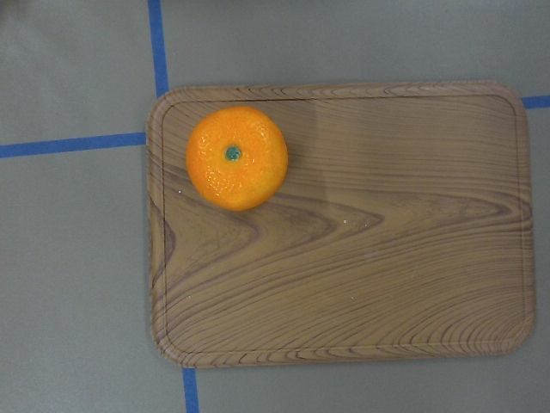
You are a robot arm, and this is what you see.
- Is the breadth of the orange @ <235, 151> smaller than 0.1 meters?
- Yep.
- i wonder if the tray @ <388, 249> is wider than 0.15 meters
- Yep.
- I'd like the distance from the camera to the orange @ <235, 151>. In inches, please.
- The orange @ <235, 151> sits about 10.4 inches away.
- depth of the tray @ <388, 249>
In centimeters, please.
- The depth is 31.7 centimeters.
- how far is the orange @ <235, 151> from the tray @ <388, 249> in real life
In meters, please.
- They're about 0.146 meters apart.
